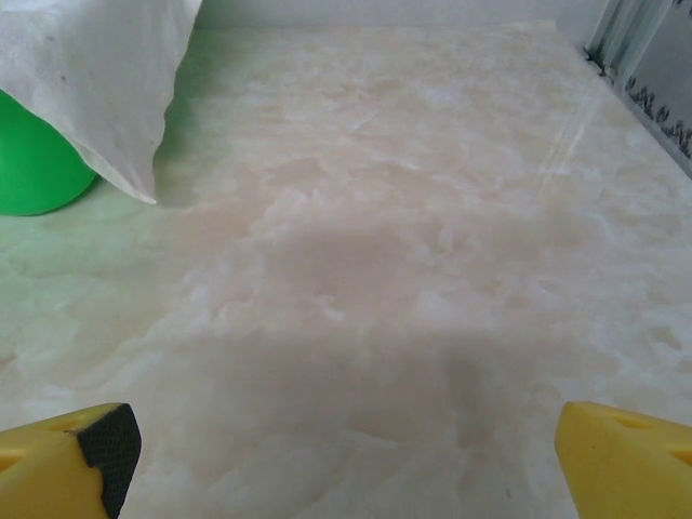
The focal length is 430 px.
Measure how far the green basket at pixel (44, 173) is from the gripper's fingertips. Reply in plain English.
About 21.5 centimeters.
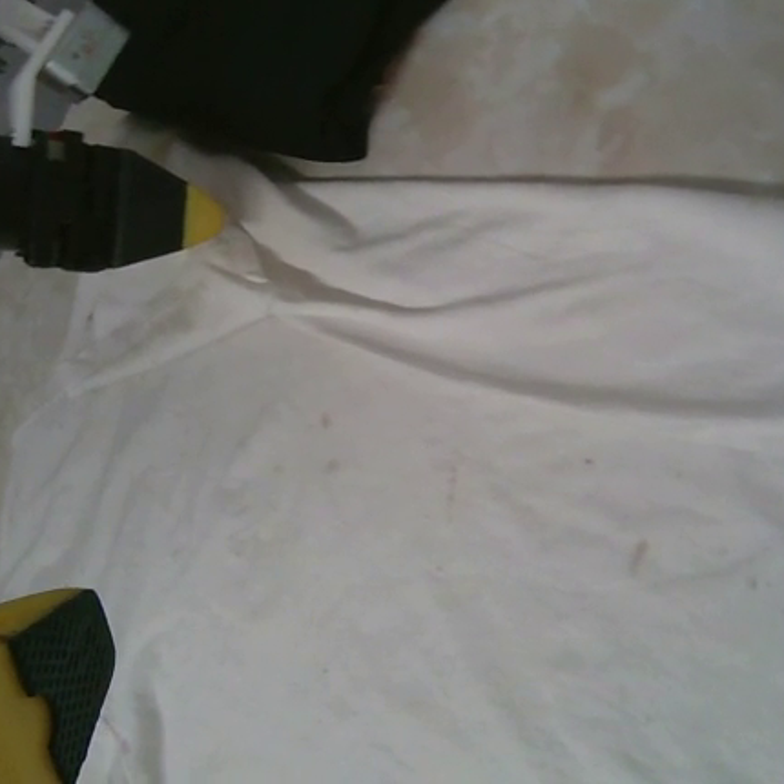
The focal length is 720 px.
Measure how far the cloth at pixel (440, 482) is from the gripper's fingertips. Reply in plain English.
About 23.4 centimeters.
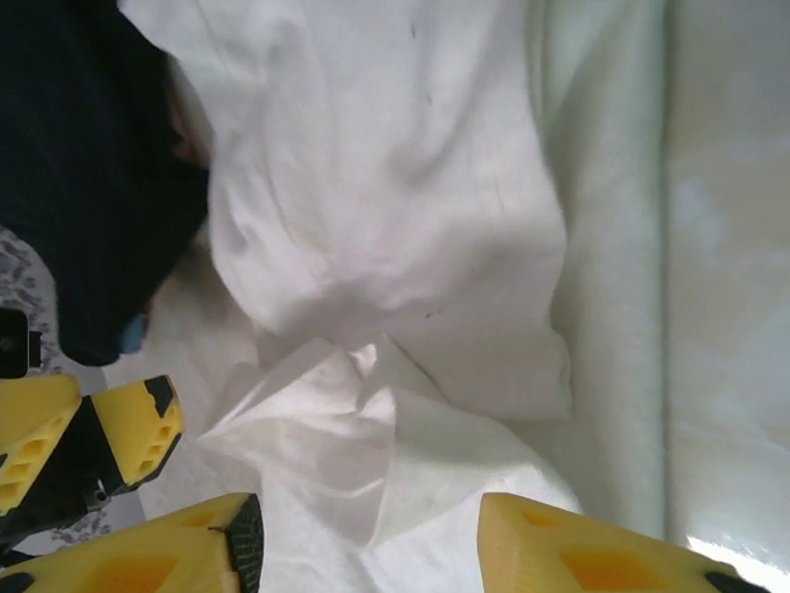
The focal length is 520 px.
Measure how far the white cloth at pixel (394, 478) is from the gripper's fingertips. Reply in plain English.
About 7.0 centimeters.
